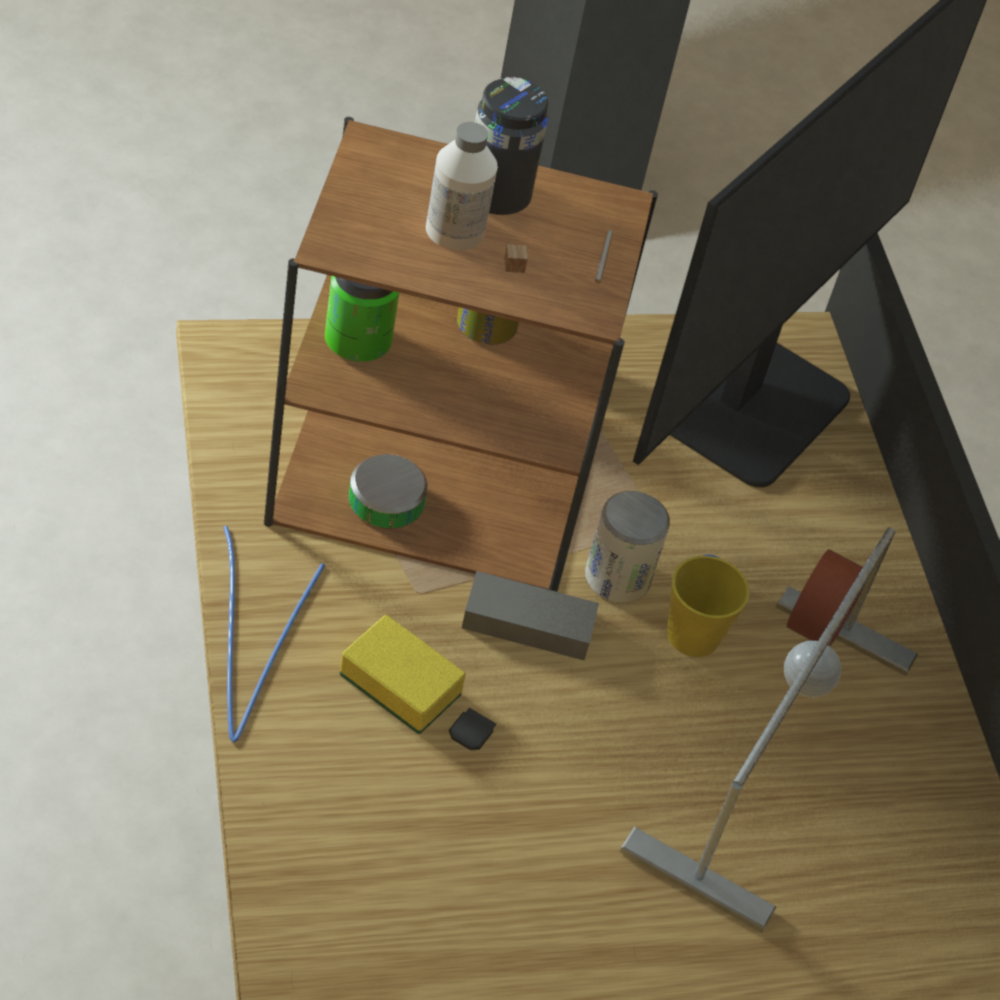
The scene depth at the spot at pixel 944,386 is three hundred sixty-five centimetres.
The scene depth at the can at 388,491 is two hundred thirty-one centimetres.
The scene depth at the monitor at 795,253 is two hundred twenty-nine centimetres.
The scene depth at the spot at pixel 527,628 is two hundred twenty-three centimetres.
